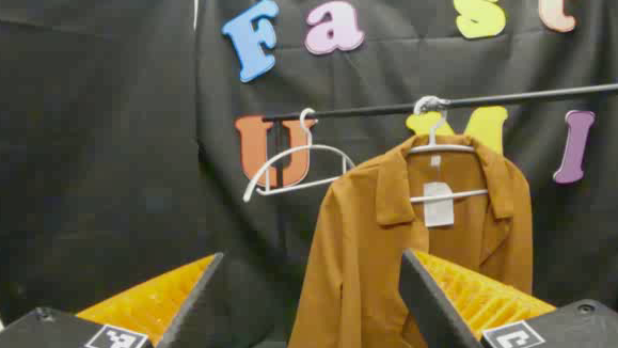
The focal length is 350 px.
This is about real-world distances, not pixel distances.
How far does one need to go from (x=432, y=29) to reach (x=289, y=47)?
1.719 feet

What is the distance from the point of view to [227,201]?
130.4cm

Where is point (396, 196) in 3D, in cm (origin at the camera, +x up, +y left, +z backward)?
(-4.4, -13.5, -51.9)

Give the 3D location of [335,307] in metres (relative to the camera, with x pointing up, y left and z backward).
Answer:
(-0.274, -0.045, -0.566)

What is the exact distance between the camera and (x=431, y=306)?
0.12 metres

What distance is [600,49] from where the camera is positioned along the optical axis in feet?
2.63

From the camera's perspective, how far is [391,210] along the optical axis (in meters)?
0.52

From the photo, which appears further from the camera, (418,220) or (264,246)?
(264,246)

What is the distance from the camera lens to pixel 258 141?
1226 millimetres

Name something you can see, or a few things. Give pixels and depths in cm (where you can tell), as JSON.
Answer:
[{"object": "pale tag", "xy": [442, 208], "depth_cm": 54.1}, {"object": "white hanger", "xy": [444, 147]}]

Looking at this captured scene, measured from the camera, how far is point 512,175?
20.67 inches

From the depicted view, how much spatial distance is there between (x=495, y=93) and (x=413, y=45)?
0.34 metres

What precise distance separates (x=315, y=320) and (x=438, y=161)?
1.268 feet

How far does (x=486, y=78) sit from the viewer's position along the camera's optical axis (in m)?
0.98

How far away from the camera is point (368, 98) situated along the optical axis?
43.25 inches

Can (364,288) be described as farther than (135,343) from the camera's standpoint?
Yes

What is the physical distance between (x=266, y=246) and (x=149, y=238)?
43.8 cm

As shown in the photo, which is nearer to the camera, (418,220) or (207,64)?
(418,220)
